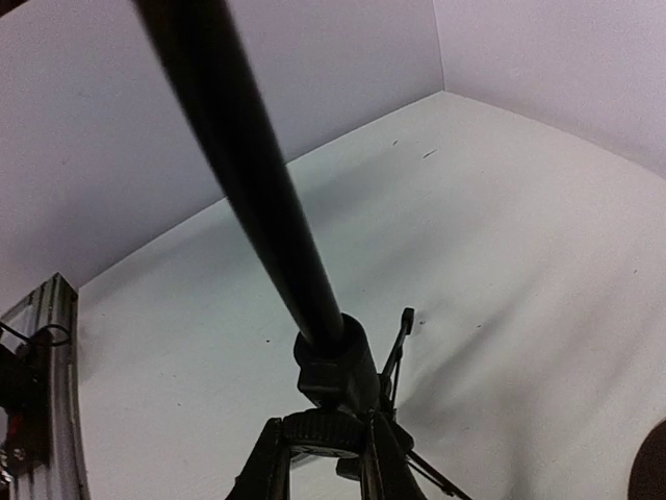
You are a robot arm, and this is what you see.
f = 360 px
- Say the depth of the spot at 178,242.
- Measured from the camera, the spot at 178,242 is 45.3 centimetres away.
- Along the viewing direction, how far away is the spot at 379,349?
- From where the picture was taken, the spot at 379,349 is about 27.1 centimetres away.
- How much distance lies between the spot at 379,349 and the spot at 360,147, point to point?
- The 3D distance between the spot at 379,349 and the spot at 360,147 comes to 32.8 centimetres.
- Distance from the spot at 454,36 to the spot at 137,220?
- The straight-line distance between the spot at 137,220 and the spot at 454,36 is 60.1 centimetres.
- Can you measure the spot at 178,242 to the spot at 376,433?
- Taking depth into account, the spot at 178,242 and the spot at 376,433 are 43.1 centimetres apart.
